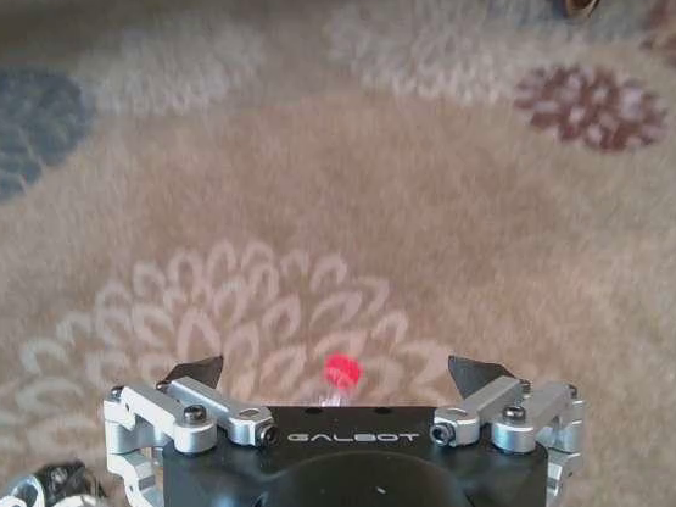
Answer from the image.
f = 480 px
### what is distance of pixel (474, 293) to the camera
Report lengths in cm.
51.5 cm.

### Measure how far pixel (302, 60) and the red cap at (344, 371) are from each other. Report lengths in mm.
581 mm.

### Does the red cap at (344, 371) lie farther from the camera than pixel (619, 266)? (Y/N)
N.

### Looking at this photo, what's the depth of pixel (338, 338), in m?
0.482 m.

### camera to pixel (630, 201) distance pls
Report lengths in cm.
59.7 cm.

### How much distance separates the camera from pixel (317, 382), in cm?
45.3 cm.

